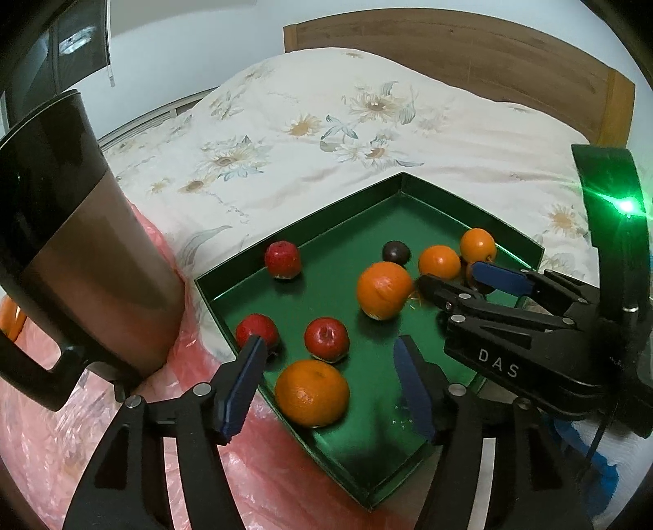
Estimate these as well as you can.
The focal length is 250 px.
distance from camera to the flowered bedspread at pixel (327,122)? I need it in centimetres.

Roughly 48.4 cm

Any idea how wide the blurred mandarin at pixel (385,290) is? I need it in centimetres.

Roughly 3.8 cm

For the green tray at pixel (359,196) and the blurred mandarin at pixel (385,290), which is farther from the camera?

The green tray

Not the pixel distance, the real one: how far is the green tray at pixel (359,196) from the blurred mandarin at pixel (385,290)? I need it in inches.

Roughly 6.3 in

